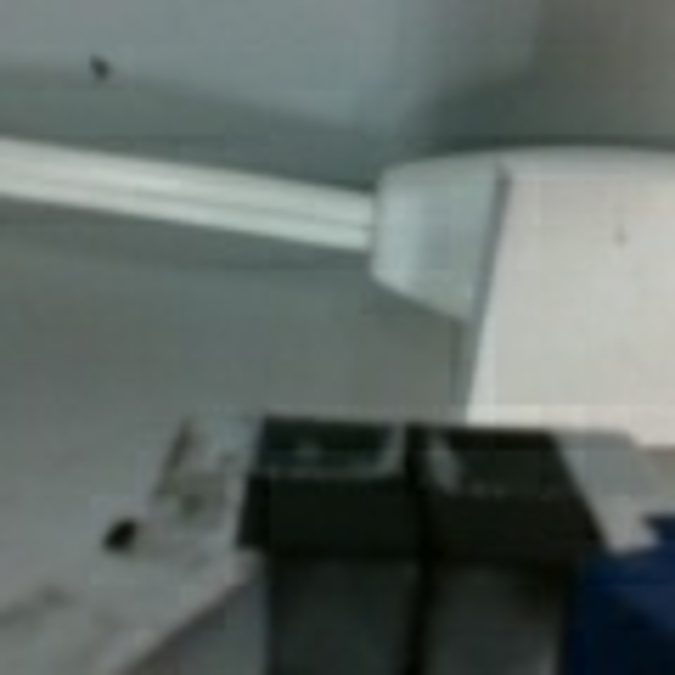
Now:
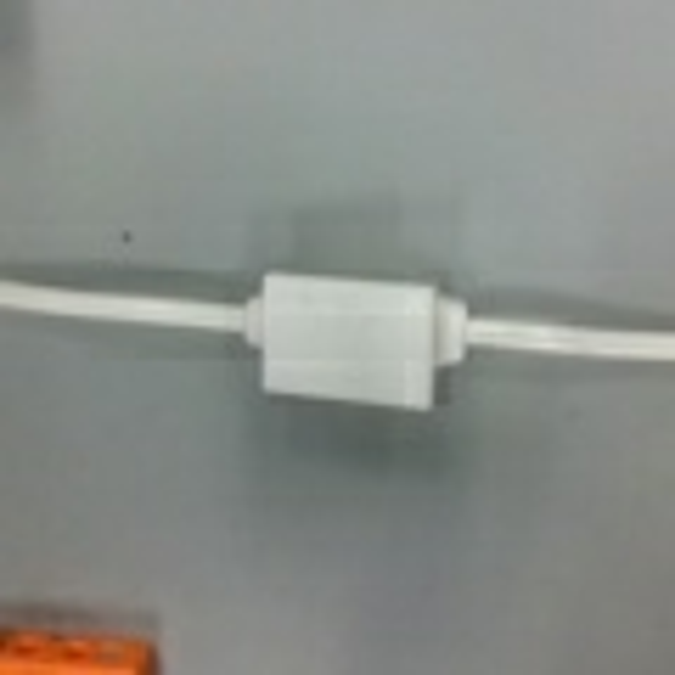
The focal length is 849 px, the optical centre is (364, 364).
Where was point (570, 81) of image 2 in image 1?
out of view
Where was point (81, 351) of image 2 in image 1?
[8, 306]
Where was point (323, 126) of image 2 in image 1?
out of view
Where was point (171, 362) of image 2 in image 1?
[196, 339]
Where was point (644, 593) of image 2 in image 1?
out of view
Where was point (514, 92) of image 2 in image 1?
out of view
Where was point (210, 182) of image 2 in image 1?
out of view
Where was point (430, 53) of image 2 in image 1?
out of view
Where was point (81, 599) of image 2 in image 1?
out of view
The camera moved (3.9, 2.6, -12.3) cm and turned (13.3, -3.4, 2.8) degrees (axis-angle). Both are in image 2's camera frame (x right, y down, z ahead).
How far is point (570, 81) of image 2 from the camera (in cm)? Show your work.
Match in image 1: out of view, so can't triangulate
Depth by eye ≈ 21.5 cm
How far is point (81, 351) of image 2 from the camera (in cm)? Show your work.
Match in image 1: (8, 306)
Lens distortion: small
With the camera's turn undone = (8, 306) rotated by (-13.3, 3.4, -2.8) degrees = (64, 520)
Shift in y = 520 - 351 = 169 px
Pixels from centre = 520 - 364 = 156 px
Depth = (focal length * move down - pixels from centre * move ahead) / shift = (849 * 2.6 - 156 * (-12.3)) / 169 = (2207.4 - (-1918.8)) / 169 = 4126.2 / 169 = 24.4 cm
